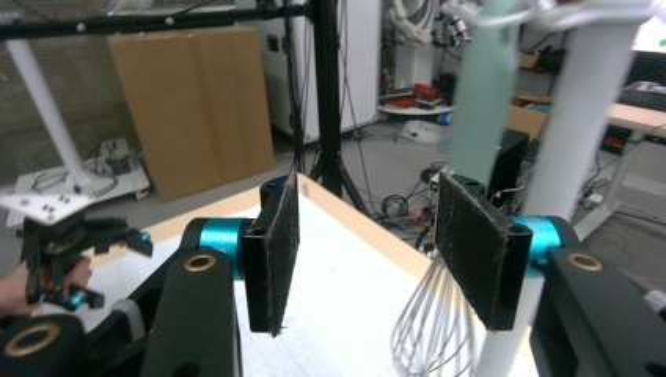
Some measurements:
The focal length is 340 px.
How far away from the viewer does the surface at (296, 115) sit?
=> 1.52 metres
Depth reading at the surface at (135, 88)?
=> 1.68 metres
Find the depth of the surface at (176, 91).
=> 1.79 metres
What's the z-distance of the surface at (131, 192) from the camera?
=> 2.08 metres
What is the distance between the surface at (135, 88) and the surface at (176, 91), measured point to point?
=> 0.19 metres
Could you check if the surface at (311, 19) is closer to the camera than 1.9 metres?
=> Yes
Camera-to-surface at (63, 178) range?
=> 2.09 metres
The surface at (267, 154) — depth?
=> 2.26 metres
